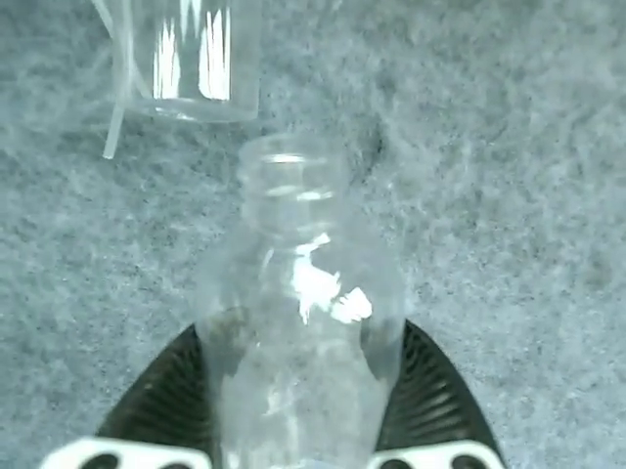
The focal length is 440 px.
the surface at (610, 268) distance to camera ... 7.0in
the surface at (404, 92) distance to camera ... 6.3in
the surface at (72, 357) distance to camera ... 6.3in
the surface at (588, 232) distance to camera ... 6.9in
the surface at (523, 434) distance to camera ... 7.2in
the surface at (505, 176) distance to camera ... 6.6in
